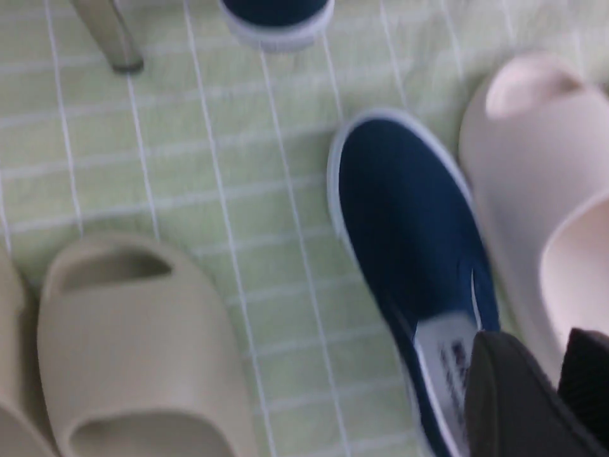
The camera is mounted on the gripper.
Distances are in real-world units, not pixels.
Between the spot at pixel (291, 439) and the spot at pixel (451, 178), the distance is 204 millimeters.
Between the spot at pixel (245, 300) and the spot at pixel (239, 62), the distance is 173 millimeters.
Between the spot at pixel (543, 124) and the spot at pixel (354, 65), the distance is 143 millimeters.
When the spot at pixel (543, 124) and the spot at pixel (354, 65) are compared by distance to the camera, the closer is the spot at pixel (543, 124).
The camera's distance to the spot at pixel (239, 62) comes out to 422 millimeters.
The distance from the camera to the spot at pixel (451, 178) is 378 millimeters.
